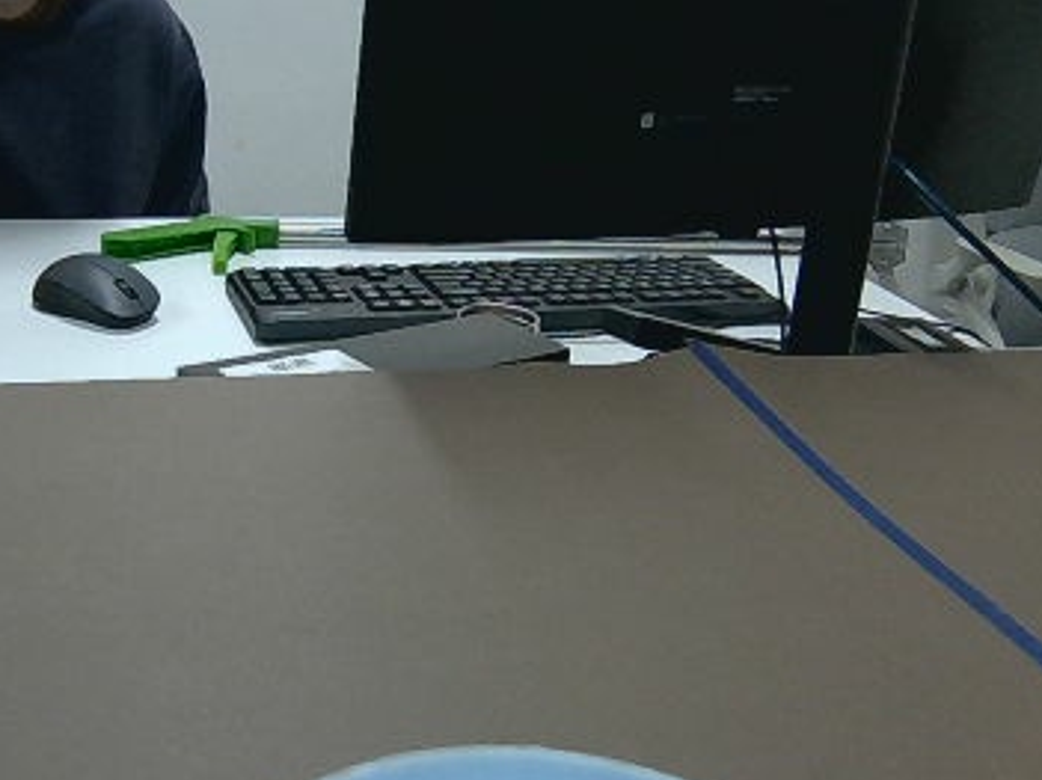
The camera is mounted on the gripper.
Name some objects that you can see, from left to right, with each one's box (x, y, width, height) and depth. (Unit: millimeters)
black computer mouse: [33, 252, 127, 77], 1031 mm
green plastic tool: [101, 217, 178, 59], 1209 mm
black keyboard: [226, 255, 558, 89], 1084 mm

